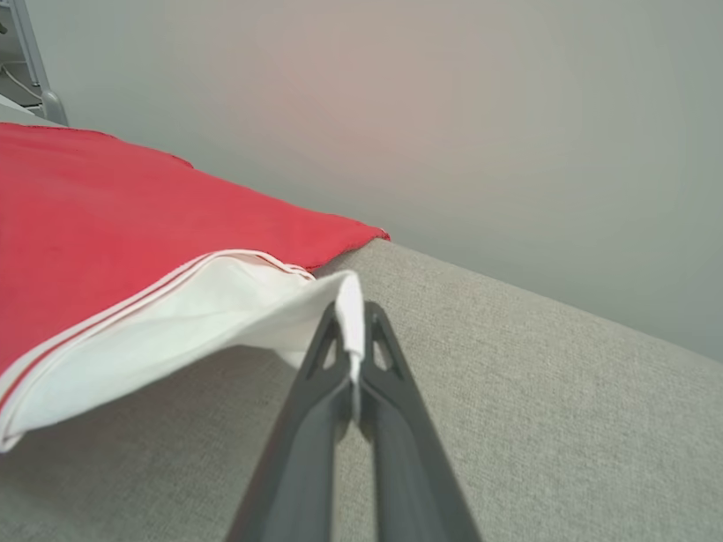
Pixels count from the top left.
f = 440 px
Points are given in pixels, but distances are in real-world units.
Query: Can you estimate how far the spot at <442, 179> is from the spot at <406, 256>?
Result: Estimated: 7.1 in.
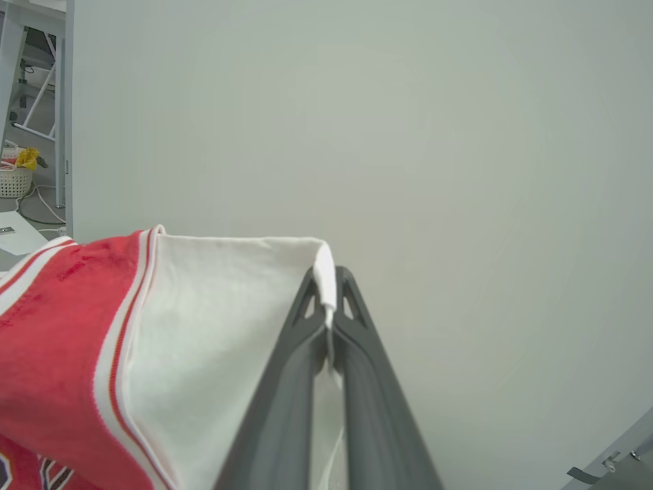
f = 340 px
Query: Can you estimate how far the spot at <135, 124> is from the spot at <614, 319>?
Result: Estimated: 33.6 in.
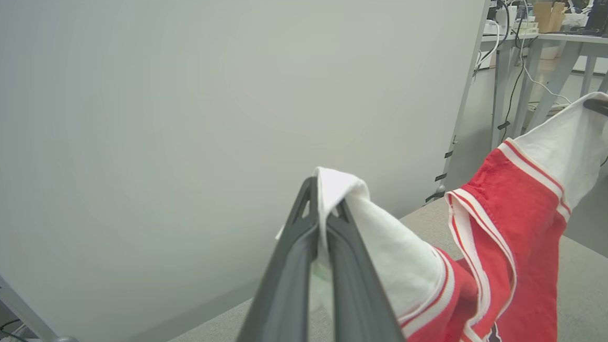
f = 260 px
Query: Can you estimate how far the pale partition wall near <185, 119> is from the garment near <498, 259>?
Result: Estimated: 17.2 in.
